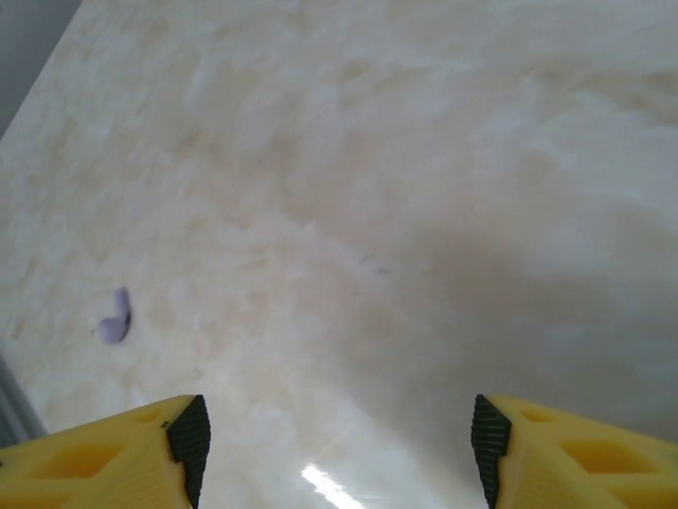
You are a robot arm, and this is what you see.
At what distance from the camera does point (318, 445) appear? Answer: Approx. 165 millimetres
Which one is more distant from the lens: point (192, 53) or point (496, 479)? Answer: Point (192, 53)
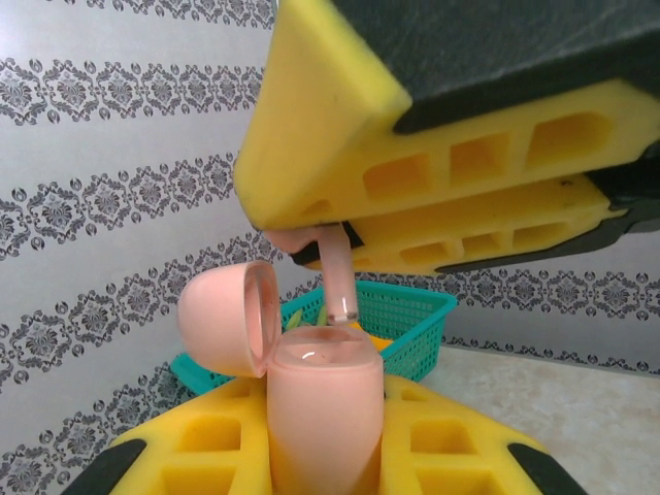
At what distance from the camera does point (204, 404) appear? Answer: Approx. 73 millimetres
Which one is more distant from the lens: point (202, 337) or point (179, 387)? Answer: Point (179, 387)
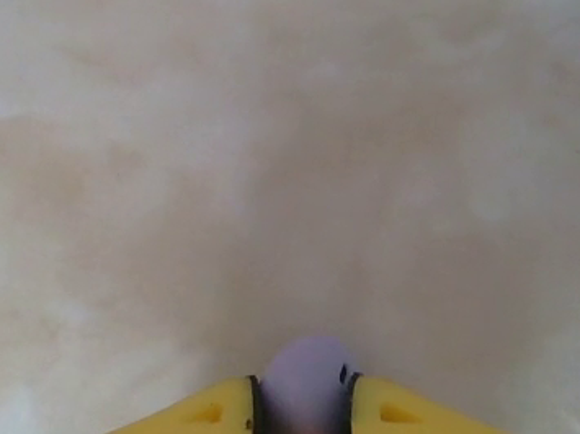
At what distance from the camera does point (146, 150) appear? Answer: Approx. 105 millimetres
